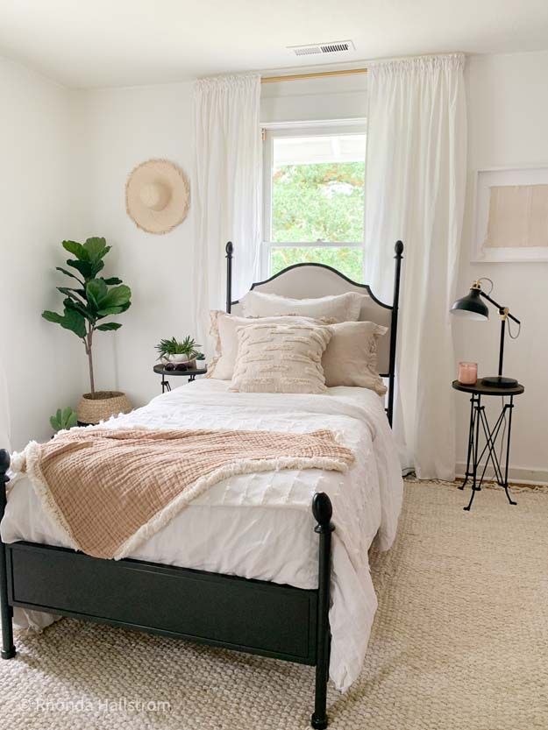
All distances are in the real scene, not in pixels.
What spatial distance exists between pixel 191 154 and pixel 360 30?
1.47 metres

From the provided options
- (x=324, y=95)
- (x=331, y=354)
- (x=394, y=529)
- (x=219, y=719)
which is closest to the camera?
(x=219, y=719)

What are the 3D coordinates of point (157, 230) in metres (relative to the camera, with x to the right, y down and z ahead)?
(-0.85, -0.99, 4.40)

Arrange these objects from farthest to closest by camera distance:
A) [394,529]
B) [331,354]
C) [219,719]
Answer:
1. [331,354]
2. [394,529]
3. [219,719]

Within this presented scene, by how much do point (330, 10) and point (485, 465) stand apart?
9.03ft

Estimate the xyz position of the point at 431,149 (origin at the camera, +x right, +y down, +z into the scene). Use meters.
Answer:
(0.97, -1.33, 3.70)

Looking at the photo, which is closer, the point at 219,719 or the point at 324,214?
the point at 219,719

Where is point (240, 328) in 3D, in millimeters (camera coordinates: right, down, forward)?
(-186, -205, 3348)

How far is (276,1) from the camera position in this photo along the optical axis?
2930mm

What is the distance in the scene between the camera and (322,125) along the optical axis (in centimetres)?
403

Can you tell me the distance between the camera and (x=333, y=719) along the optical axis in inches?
69.2

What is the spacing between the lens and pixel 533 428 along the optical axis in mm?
3816

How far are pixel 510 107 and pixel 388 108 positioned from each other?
2.38 feet

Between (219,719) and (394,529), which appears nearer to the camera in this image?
(219,719)

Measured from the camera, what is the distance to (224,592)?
1757mm

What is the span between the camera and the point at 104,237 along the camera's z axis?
456 centimetres

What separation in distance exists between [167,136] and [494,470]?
322 centimetres

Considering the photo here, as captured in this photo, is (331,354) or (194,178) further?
(194,178)

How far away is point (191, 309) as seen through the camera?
440 cm

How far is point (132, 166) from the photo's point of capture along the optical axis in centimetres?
442

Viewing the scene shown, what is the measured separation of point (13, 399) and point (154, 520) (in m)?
2.63

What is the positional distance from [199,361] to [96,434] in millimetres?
2078

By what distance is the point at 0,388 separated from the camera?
12.4ft
